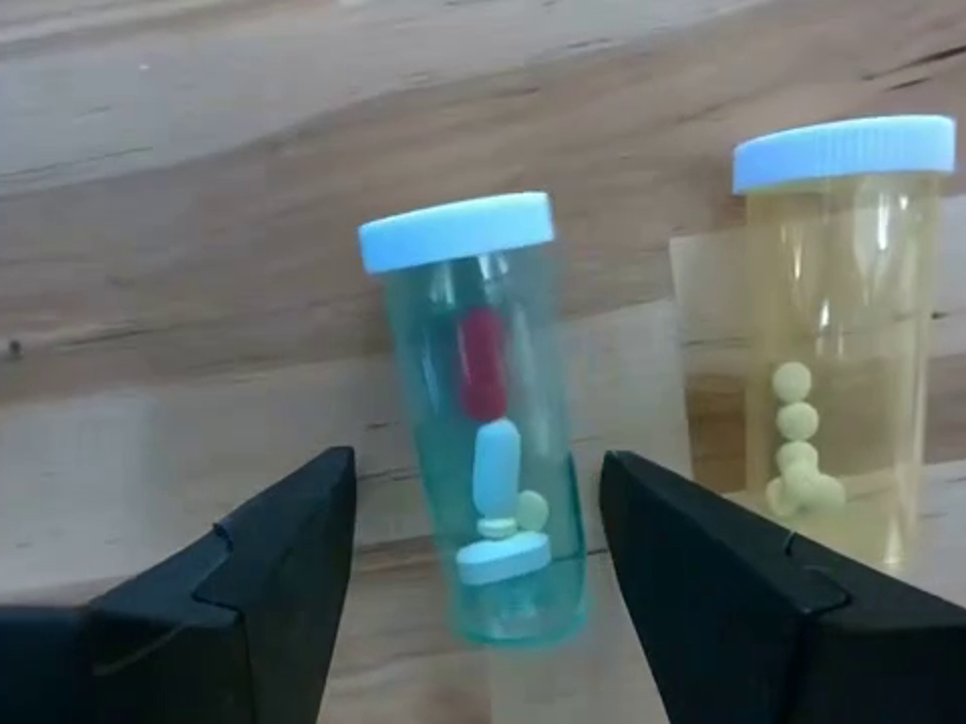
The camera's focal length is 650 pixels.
> In a selfie-style mirrored version of this photo, is the yellow bottle at (836, 179) on the right side?
no
> For an observer opposite the camera and looking at it, does the yellow bottle at (836, 179) appear to the left of the teal medicine bottle at (459, 260)?
yes
> If I drag the white cap at (894, 143) straight away from the teal medicine bottle at (459, 260), which way does it move in the image, right or left?
right
> In image coordinates where y increases downward, which object has the smaller y value: the teal medicine bottle at (459, 260) or the white cap at (894, 143)?
the white cap
